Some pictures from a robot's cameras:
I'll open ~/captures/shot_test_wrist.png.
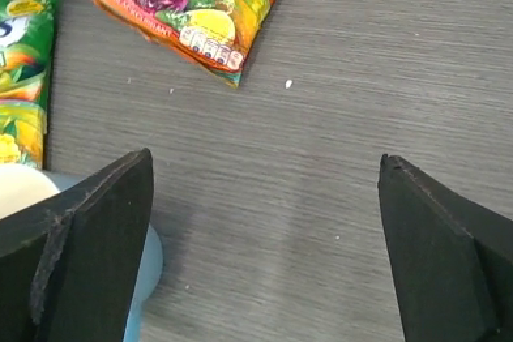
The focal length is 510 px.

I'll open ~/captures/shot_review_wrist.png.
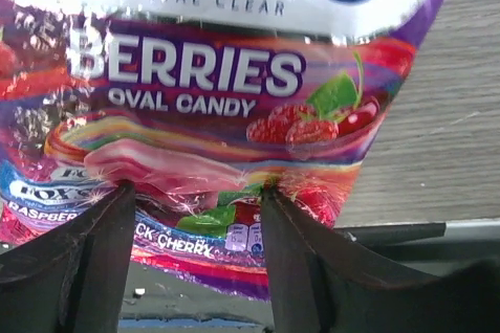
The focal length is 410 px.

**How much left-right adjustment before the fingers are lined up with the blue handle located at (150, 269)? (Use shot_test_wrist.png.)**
65 millimetres left

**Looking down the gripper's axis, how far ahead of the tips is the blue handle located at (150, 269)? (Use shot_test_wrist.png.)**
32 millimetres

